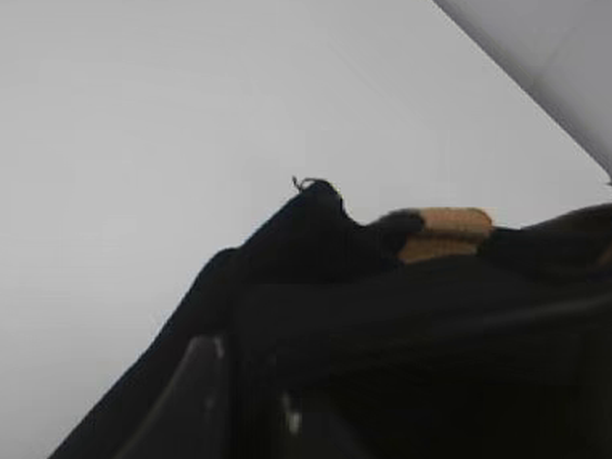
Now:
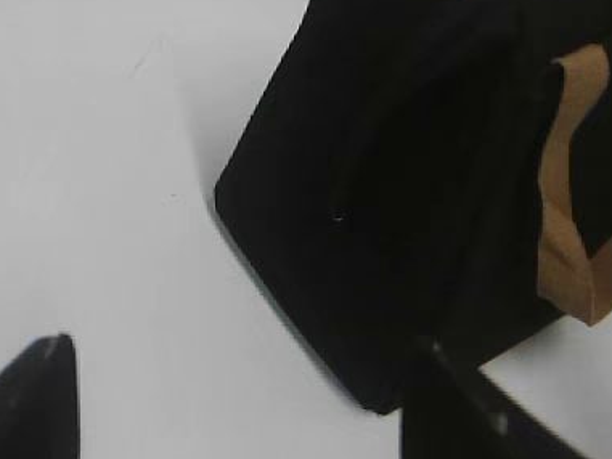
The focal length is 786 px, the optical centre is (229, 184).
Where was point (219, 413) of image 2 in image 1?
out of view
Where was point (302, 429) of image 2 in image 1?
out of view
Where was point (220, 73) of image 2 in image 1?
out of view
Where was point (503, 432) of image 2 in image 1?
on the gripper
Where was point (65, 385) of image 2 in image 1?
on the gripper
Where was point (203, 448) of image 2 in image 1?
out of view
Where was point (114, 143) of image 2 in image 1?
out of view
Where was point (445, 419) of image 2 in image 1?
on the gripper
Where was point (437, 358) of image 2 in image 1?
on the gripper
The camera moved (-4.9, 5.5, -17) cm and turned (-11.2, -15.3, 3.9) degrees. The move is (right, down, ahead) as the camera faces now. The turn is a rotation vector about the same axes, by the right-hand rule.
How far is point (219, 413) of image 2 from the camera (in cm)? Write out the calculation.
In image 1: out of view, so can't triangulate
Depth ≈ 32.4 cm
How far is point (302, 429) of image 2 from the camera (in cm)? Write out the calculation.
In image 1: out of view, so can't triangulate
Depth ≈ 32.8 cm
